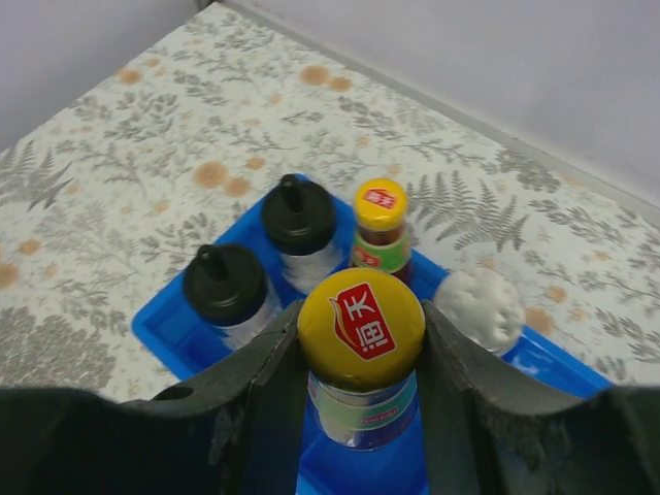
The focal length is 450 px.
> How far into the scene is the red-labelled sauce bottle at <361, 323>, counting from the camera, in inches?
~4.4 inches
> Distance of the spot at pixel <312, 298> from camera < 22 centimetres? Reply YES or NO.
YES
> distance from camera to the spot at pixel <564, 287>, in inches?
~17.1 inches
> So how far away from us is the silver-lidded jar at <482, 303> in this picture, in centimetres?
~27.2 centimetres
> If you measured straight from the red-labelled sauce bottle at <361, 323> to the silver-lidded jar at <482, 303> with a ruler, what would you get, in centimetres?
~18.3 centimetres
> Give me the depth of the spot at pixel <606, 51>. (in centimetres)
~39.7 centimetres
